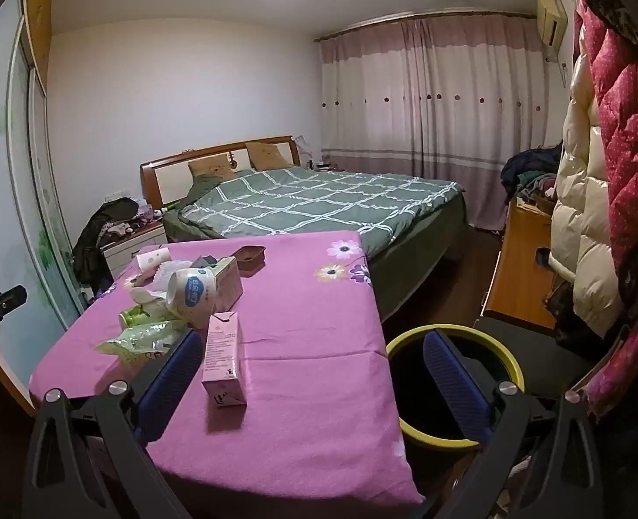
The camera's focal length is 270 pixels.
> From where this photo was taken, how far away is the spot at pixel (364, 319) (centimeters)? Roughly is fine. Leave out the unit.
39
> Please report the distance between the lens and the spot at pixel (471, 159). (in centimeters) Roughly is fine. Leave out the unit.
240
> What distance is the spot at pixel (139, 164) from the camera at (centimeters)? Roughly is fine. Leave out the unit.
196
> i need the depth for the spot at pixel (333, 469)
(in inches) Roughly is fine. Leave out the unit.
7
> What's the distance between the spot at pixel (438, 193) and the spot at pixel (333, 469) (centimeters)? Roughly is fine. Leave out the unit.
185
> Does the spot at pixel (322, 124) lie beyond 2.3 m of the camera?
Yes.
